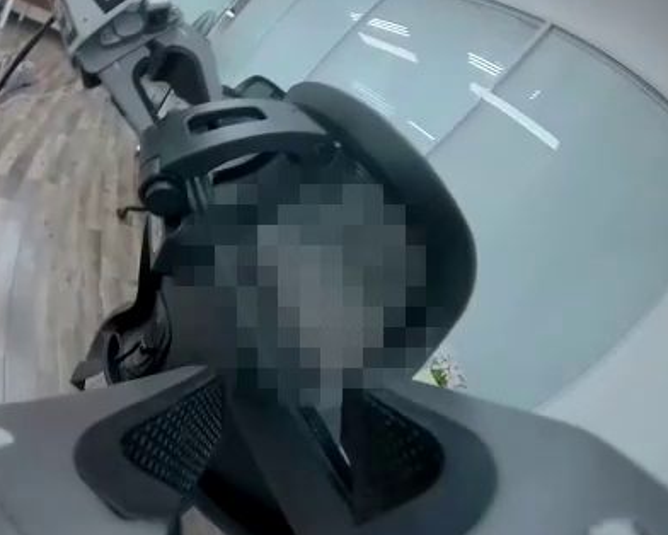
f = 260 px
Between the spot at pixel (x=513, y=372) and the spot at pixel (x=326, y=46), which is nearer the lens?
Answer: the spot at pixel (x=513, y=372)
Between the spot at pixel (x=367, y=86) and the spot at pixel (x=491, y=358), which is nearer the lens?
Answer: the spot at pixel (x=491, y=358)
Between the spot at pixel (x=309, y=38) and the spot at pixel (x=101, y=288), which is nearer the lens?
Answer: the spot at pixel (x=101, y=288)
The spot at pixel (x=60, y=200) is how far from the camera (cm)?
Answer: 91.4 cm
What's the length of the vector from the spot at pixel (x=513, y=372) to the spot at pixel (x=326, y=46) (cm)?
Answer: 223.2 cm
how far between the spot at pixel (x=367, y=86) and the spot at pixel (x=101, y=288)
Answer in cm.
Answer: 182.5 cm
